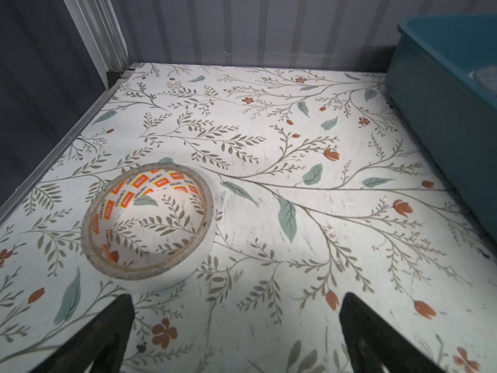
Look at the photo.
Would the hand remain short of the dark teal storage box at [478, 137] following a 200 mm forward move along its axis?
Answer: No
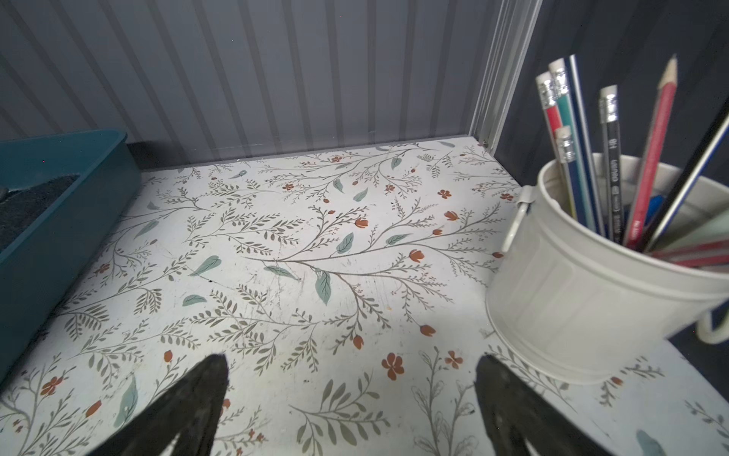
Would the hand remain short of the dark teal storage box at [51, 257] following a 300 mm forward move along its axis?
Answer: No
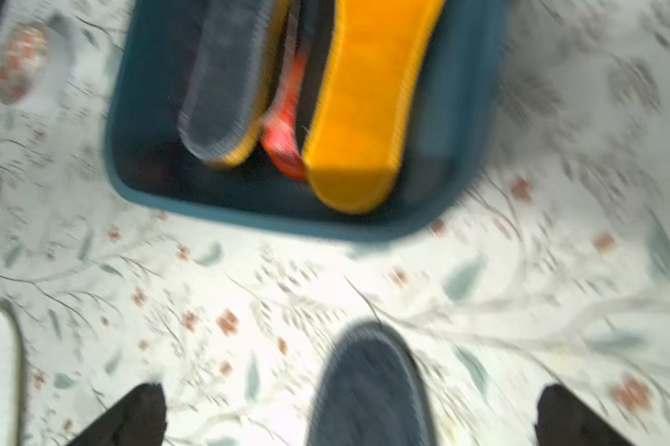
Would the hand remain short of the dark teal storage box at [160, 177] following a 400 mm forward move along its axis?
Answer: No
